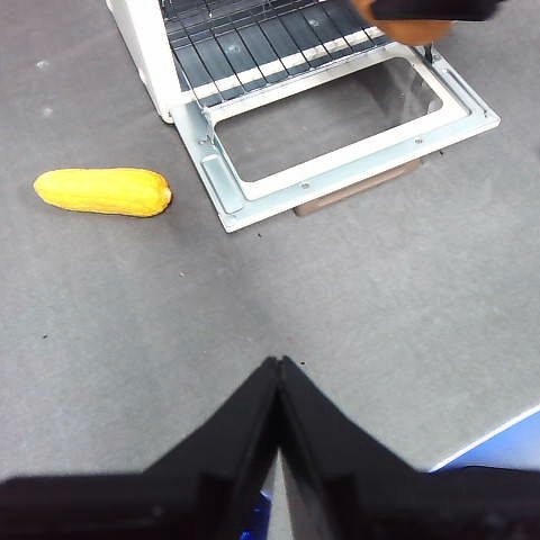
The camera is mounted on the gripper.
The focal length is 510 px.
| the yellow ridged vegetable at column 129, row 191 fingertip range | 40 cm |
